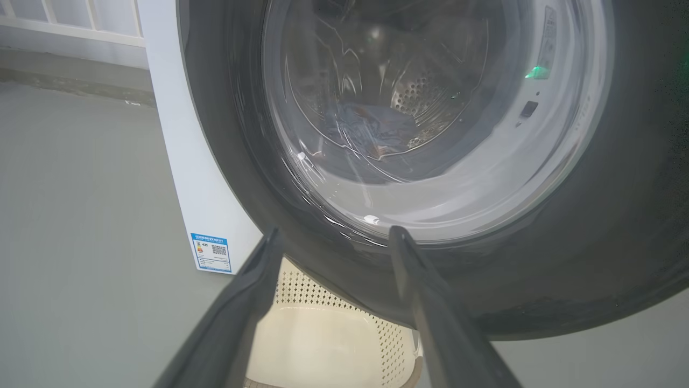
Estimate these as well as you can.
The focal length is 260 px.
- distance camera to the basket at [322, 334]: 51cm
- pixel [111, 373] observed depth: 38cm
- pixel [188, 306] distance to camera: 49cm
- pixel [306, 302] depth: 54cm
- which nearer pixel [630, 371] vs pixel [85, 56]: pixel [630, 371]
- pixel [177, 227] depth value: 61cm
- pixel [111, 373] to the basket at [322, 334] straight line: 34cm
